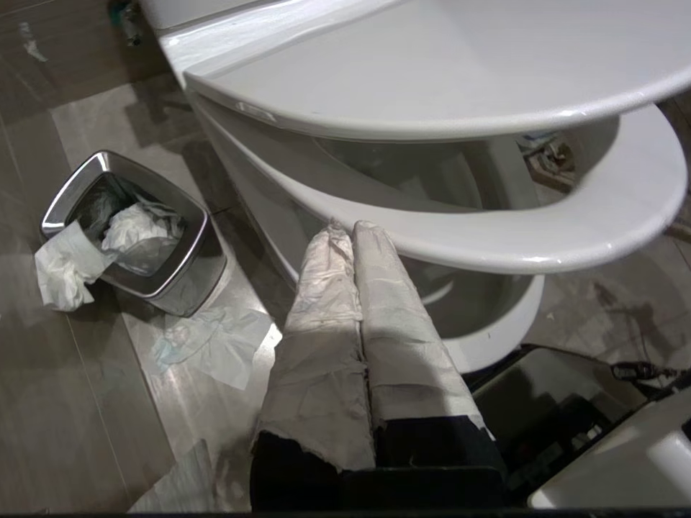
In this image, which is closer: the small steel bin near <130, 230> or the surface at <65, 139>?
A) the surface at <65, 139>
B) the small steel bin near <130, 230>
B) the small steel bin near <130, 230>
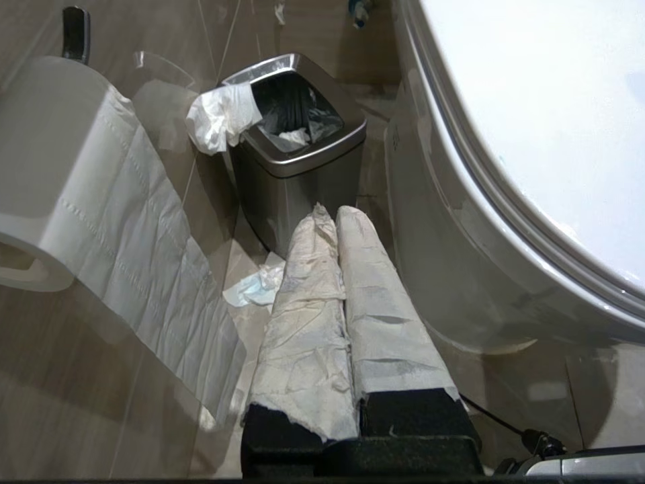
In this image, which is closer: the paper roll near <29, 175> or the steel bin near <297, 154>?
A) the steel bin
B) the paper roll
B) the paper roll
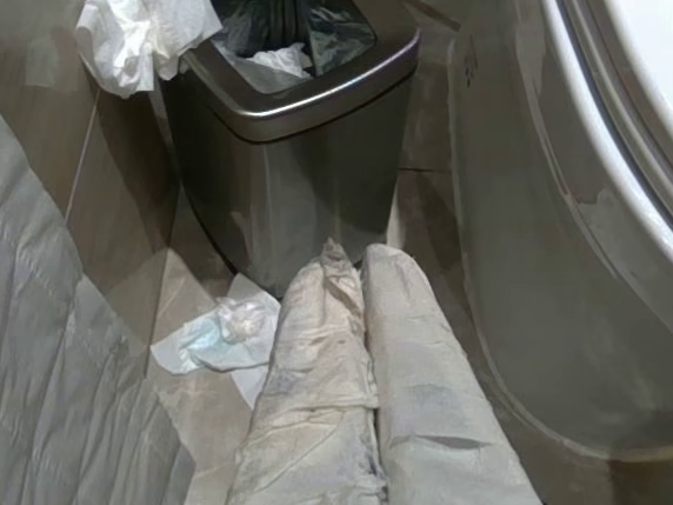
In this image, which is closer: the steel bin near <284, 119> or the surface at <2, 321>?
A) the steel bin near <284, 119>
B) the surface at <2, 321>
B) the surface at <2, 321>
